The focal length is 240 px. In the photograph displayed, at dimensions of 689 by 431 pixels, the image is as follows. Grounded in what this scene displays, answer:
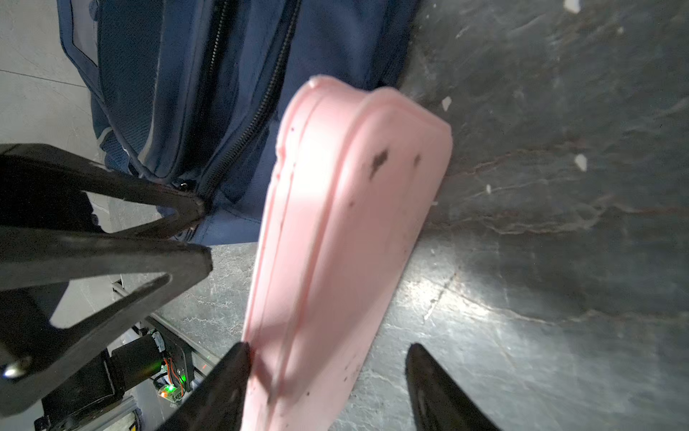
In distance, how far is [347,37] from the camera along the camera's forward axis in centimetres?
9.7

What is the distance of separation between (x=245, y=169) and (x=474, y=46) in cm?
12.7

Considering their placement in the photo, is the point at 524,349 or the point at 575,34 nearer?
the point at 575,34

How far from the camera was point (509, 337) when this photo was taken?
12.0 centimetres

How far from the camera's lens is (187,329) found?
0.356 meters

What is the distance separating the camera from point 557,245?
10.4 centimetres

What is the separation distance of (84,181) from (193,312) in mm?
273

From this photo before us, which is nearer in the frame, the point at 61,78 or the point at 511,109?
the point at 511,109

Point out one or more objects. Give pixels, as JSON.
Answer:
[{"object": "pink pencil box", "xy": [336, 223]}]

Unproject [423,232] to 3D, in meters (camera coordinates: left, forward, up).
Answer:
(-0.052, 0.137, -0.009)

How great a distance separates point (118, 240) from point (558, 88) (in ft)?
0.589

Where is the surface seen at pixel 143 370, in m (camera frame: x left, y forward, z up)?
(0.288, 0.369, -0.222)

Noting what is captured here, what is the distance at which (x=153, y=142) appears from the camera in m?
0.177

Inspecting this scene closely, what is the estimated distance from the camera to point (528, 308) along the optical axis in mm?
113

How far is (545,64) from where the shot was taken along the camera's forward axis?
0.099 meters

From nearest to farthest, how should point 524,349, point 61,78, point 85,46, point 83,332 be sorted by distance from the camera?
1. point 83,332
2. point 524,349
3. point 85,46
4. point 61,78

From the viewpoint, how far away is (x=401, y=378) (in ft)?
0.525
